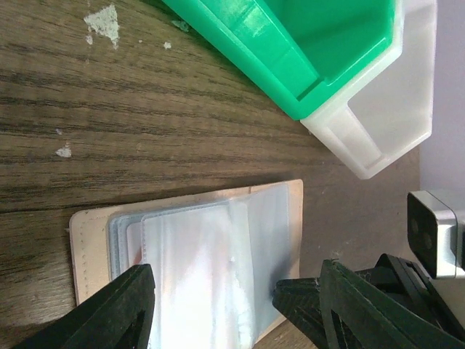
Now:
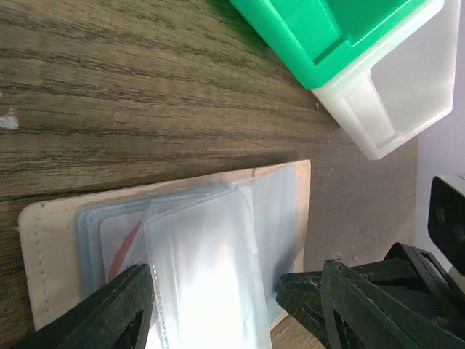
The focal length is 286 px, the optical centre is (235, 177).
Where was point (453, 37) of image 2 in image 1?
[429, 70]
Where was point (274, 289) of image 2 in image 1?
[270, 294]
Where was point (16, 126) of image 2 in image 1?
[69, 155]
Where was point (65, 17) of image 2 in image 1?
[104, 77]
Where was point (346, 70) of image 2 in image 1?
[326, 103]
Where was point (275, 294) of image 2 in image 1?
[271, 298]
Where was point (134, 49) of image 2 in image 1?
[152, 95]
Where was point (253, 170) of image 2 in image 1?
[249, 188]
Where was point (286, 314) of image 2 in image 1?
[284, 318]
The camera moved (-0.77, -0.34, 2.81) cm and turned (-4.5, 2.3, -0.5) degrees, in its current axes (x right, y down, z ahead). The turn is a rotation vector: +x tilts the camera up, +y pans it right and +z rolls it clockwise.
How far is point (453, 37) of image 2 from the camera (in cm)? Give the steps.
Same point in image 1: (429, 70)
Lens distortion: small
Corrected for the turn = (429, 70) rotated by (4.5, -2.3, 0.5) degrees = (420, 48)
Parallax in x = 420 - 453 = -33 px
Pixels from centre = 420 - 235 = 185 px
Depth = (focal length * move right - pixels from centre * move ahead) / parallax = (286 * (-0.77) - 185 * 2.81) / (-33) = (-220.22 - 519.85) / (-33) = -740.07 / (-33) = 22.4 cm
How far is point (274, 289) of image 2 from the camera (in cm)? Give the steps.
Same point in image 1: (270, 294)
Lens distortion: small
Corrected for the turn = (270, 294) rotated by (4.5, -2.3, 0.5) degrees = (257, 268)
Parallax in y = 268 - 289 = -21 px
Pixels from centre = 268 - 177 = 91 px
Depth = (focal length * move down - pixels from centre * move ahead) / parallax = (286 * (-0.34) - 91 * 2.81) / (-21) = (-97.24 - 255.71) / (-21) = -352.95 / (-21) = 16.8 cm
